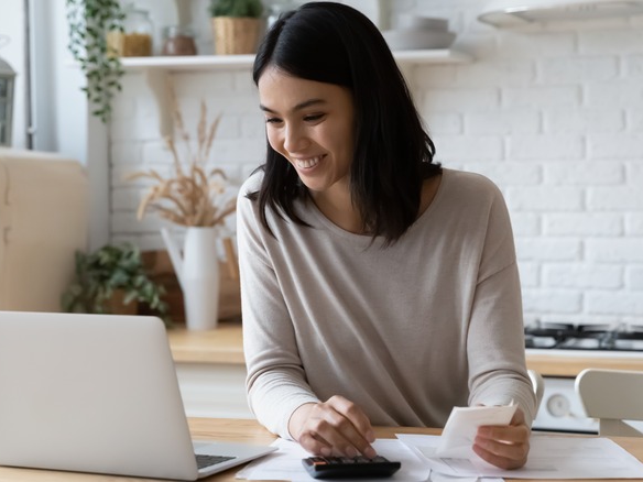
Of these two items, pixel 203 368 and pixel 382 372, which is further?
pixel 203 368

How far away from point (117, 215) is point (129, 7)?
2.24 feet

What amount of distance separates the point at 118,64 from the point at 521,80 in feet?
4.01

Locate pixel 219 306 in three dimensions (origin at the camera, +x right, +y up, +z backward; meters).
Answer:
(-0.32, -0.20, -3.54)

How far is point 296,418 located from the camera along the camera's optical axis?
166 cm

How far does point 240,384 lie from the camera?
10.1ft

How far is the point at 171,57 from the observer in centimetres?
346

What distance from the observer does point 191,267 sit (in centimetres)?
343

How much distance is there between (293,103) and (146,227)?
6.56 ft

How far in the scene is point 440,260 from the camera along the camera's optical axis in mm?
1957

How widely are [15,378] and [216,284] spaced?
1940mm

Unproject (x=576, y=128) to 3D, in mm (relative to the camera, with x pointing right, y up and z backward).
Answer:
(745, 330, -3328)

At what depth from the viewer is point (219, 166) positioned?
367 centimetres

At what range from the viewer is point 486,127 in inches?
134

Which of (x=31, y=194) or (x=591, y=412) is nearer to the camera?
(x=591, y=412)

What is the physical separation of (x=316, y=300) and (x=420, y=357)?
0.21 metres

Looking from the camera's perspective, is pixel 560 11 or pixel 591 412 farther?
pixel 560 11

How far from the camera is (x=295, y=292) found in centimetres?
201

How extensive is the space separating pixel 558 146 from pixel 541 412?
2.87 ft

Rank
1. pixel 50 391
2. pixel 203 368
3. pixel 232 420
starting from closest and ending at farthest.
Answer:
pixel 50 391
pixel 232 420
pixel 203 368

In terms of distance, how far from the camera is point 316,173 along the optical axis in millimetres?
1875

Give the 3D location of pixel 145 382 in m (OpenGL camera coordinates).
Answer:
(-0.22, -0.18, -1.43)

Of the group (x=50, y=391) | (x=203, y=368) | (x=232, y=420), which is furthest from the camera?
(x=203, y=368)
